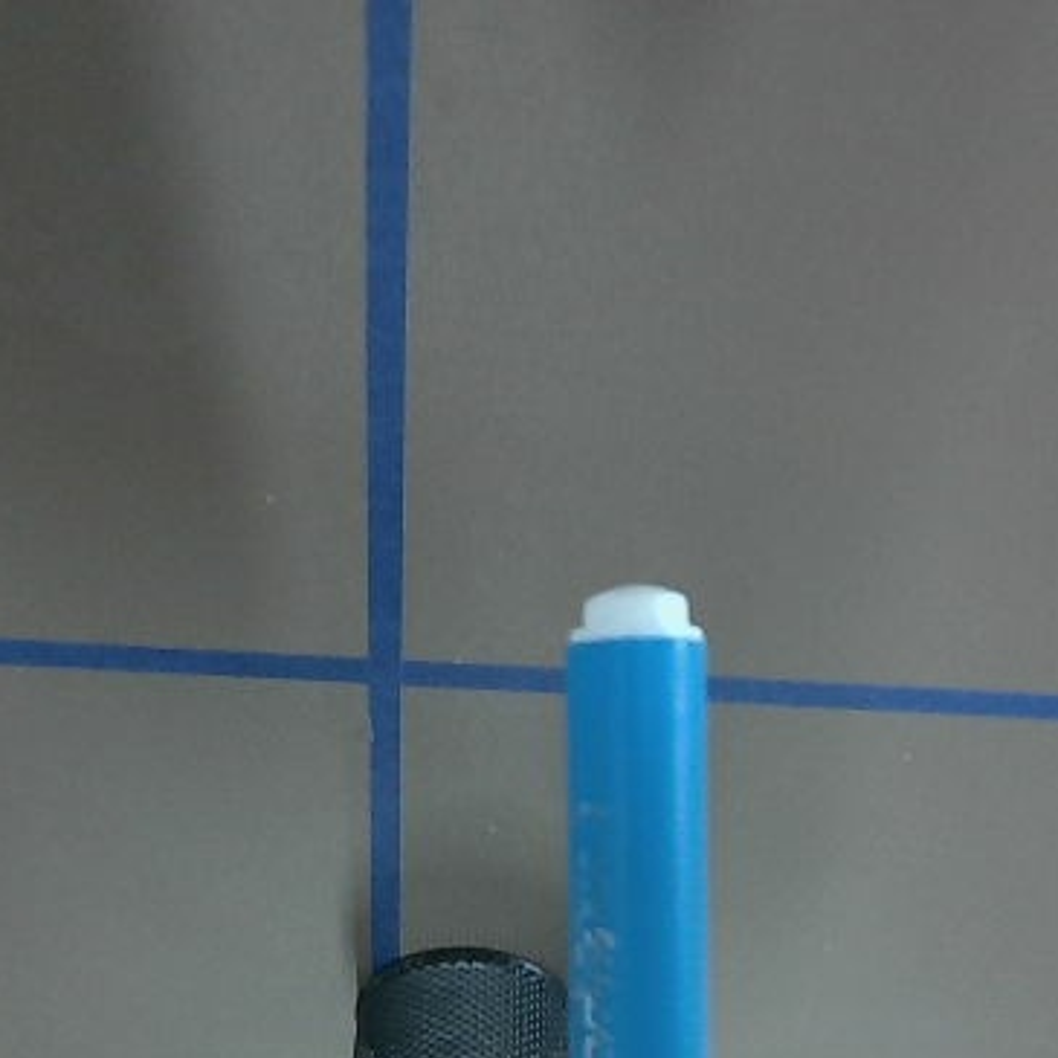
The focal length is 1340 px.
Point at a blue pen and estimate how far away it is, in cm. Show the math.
Pixel: (642, 653)
Edge pixels: (571, 989), (704, 988)
Size in the image = √((704 - 571)² + (989 - 988)²) = 133 px
Actual size ≈ 1.3 cm
Distance = focal length · actual size / size in the image = 1340 · 1.3 / 133 = 13.1 cm
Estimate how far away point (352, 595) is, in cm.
39.5
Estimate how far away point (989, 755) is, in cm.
43.2
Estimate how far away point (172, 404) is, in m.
0.356
